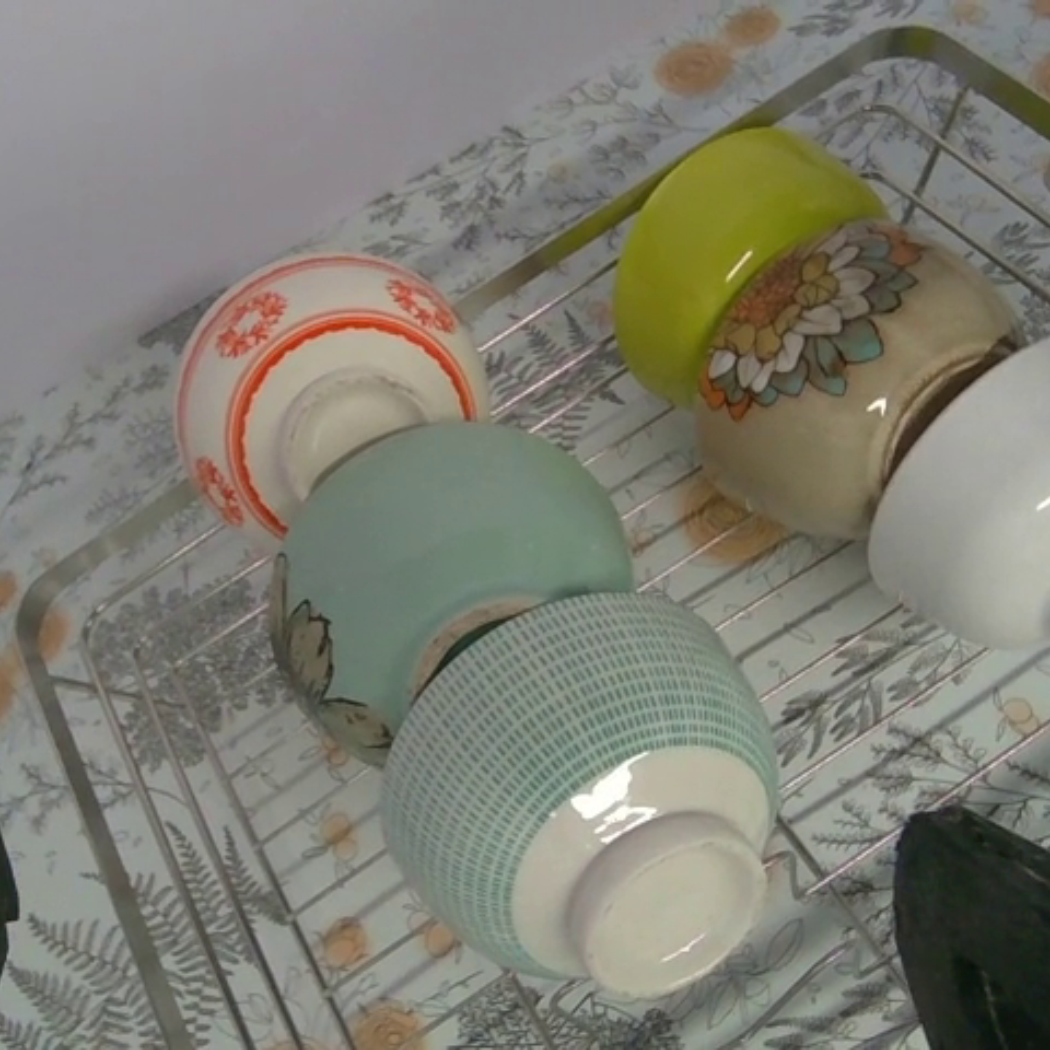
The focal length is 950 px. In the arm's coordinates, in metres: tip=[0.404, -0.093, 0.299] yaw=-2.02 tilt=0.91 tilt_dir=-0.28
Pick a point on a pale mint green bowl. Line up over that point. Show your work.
Pale mint green bowl: at (600, 679)
Going straight down, the gripper lands at: (578, 930)
Gap right in the picture ≈ 0.010 m
Gap up in the picture ≈ 0.055 m
Picture right, in the arm's axes = (cos(yaw), sin(yaw)) = (cos(-2.02), sin(-2.02)) = (-0.434, -0.901)
Picture up, in the arm's axes = (-sin(yaw), cos(yaw)) = (0.901, -0.434)
Move = gap right × picture right + gap up × picture up = 0.010 × (-0.434, -0.901) + 0.055 × (0.901, -0.434) = (0.045, -0.033) m
Target = tip + move = (0.404, -0.093) + (0.045, -0.033) = (0.449, -0.126) m
Length of the move = √(0.045² + (-0.033)²) = 0.056 m
Already lined up (within 0.02 m)? 0.056 ≥ 0.02, so no
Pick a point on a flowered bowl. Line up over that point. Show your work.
Flowered bowl: at (865, 327)
Going straight down, the gripper lands at: (578, 930)
Gap right in the picture ≈ 0.099 m
Gap up in the picture ≈ 0.172 m
Picture right, in the arm's axes = (cos(yaw), sin(yaw)) = (cos(-2.02), sin(-2.02)) = (-0.434, -0.901)
Picture up, in the arm's axes = (-sin(yaw), cos(yaw)) = (0.901, -0.434)
Move = gap right × picture right + gap up × picture up = 0.099 × (-0.434, -0.901) + 0.172 × (0.901, -0.434) = (0.112, -0.164) m
Target = tip + move = (0.404, -0.093) + (0.112, -0.164) = (0.516, -0.257) m
Length of the move = √(0.112² + (-0.164)²) = 0.199 m
Already lined up (within 0.02 m)? 0.199 ≥ 0.02, so no
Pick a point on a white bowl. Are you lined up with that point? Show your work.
White bowl: at (1040, 545)
Going straight down, the gripper lands at: (578, 930)
Gap right in the picture ≈ 0.135 m
Gap up in the picture ≈ 0.100 m
Picture right, in the arm's axes = (cos(yaw), sin(yaw)) = (cos(-2.02), sin(-2.02)) = (-0.434, -0.901)
Picture up, in the arm's axes = (-sin(yaw), cos(yaw)) = (0.901, -0.434)
Move = gap right × picture right + gap up × picture up = 0.135 × (-0.434, -0.901) + 0.100 × (0.901, -0.434) = (0.032, -0.165) m
Target = tip + move = (0.404, -0.093) + (0.032, -0.165) = (0.436, -0.258) m
Length of the move = √(0.032² + (-0.165)²) = 0.168 m
Lined up (within 0.02 m)? 0.168 ≥ 0.02, so no
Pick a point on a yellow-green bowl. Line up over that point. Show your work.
Yellow-green bowl: at (755, 191)
Going straight down, the gripper lands at: (578, 930)
Gap right in the picture ≈ 0.076 m
Gap up in the picture ≈ 0.238 m
Picture right, in the arm's axes = (cos(yaw), sin(yaw)) = (cos(-2.02), sin(-2.02)) = (-0.434, -0.901)
Picture up, in the arm's axes = (-sin(yaw), cos(yaw)) = (0.901, -0.434)
Move = gap right × picture right + gap up × picture up = 0.076 × (-0.434, -0.901) + 0.238 × (0.901, -0.434) = (0.181, -0.172) m
Target = tip + move = (0.404, -0.093) + (0.181, -0.172) = (0.585, -0.265) m
Length of the move = √(0.181² + (-0.172)²) = 0.250 m
Already lined up (within 0.02 m)? 0.250 ≥ 0.02, so no
